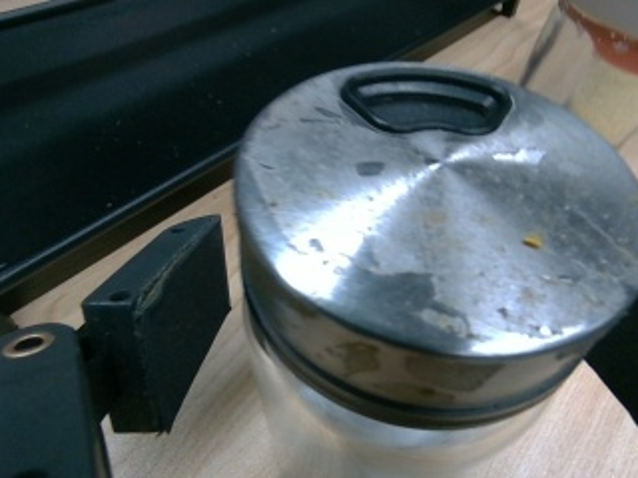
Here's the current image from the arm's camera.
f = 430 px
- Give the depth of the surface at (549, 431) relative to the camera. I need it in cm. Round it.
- about 16cm
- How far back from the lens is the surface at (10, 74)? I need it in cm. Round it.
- about 22cm
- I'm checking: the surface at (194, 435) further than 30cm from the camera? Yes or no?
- no
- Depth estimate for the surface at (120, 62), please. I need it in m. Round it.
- about 0.24m
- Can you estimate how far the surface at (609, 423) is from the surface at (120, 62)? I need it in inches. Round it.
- about 11in
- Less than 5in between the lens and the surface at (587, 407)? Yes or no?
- no
